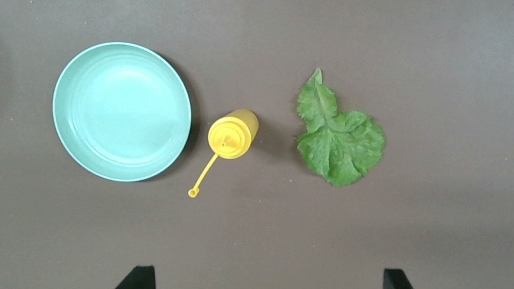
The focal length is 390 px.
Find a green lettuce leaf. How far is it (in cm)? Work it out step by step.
Position in the image: (341, 140)
Opposite edges: (297, 102), (369, 170)
Apparent span = √((369 − 297)² + (170 − 102)²) = 99 px
Actual span ≈ 14.6 cm
Depth = focal length × actual span / apparent span = 390 × 14.6 / 99 = 57.5 cm
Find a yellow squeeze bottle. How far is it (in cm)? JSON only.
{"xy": [233, 135], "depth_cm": 42.0}
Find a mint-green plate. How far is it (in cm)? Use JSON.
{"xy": [122, 112], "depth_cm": 56.5}
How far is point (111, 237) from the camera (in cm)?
60.5
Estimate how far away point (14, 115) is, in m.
0.578
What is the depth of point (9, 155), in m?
0.587
